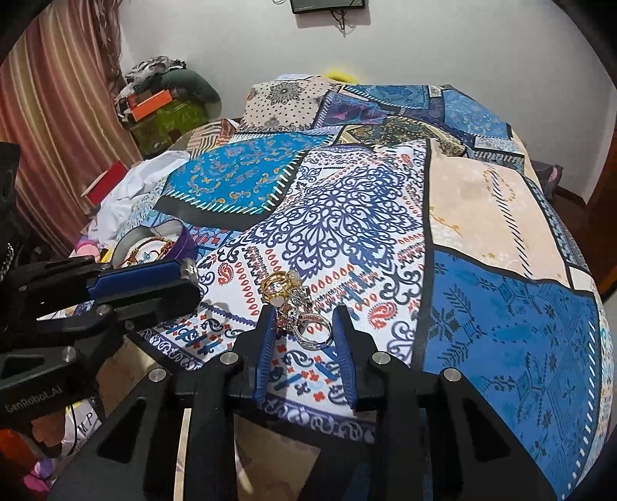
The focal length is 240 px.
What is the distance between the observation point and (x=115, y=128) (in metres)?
1.17

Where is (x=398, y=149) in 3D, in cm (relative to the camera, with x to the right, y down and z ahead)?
(10.3, -11.2, 22.0)

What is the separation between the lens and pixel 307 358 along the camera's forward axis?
0.11 meters

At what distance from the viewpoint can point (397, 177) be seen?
194mm

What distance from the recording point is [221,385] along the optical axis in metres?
0.06

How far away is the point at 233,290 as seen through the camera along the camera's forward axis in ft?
0.51

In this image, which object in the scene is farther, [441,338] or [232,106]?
[232,106]

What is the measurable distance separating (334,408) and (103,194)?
4.378 feet

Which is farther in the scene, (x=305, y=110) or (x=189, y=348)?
(x=305, y=110)

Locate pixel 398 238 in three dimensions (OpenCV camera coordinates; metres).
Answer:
(0.068, -0.012, 0.155)

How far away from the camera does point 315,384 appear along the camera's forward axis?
98mm

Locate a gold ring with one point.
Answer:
(279, 285)

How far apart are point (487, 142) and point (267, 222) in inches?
21.65

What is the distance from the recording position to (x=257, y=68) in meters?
1.19

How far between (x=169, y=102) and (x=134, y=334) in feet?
5.43

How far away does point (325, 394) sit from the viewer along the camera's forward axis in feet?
0.30

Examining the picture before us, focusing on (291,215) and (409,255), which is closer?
(409,255)

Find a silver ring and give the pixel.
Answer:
(317, 333)

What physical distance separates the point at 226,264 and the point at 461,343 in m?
0.16

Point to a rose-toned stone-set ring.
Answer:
(291, 314)
